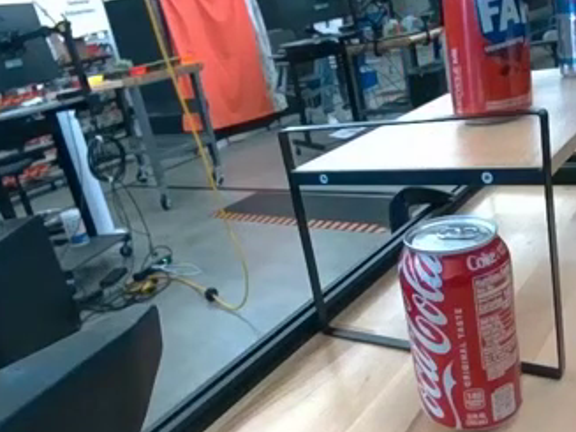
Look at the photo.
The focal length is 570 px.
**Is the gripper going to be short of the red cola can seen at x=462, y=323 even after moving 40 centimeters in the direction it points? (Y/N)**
N

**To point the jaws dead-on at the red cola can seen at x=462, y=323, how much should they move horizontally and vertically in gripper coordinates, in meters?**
It's 0.066 meters to the right and 0.100 meters down in the gripper's frame.

